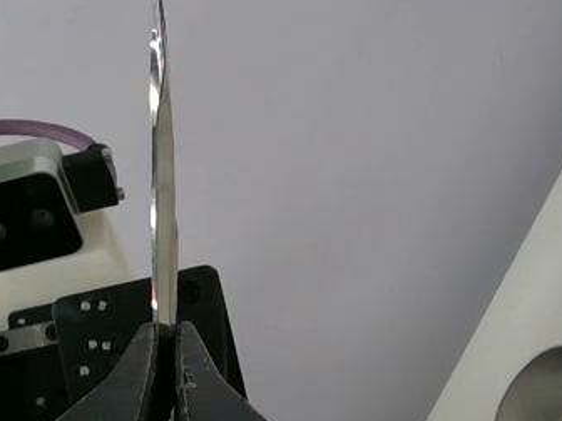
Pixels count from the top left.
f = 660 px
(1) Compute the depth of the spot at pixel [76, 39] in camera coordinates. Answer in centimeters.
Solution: 74.1 cm
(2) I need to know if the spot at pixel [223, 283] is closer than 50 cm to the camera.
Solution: no
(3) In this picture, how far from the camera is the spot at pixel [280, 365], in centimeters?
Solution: 82.2 cm
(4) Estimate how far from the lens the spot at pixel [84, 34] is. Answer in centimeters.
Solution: 74.2 cm
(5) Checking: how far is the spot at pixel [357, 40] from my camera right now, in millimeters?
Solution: 800 mm
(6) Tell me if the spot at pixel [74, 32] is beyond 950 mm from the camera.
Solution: no
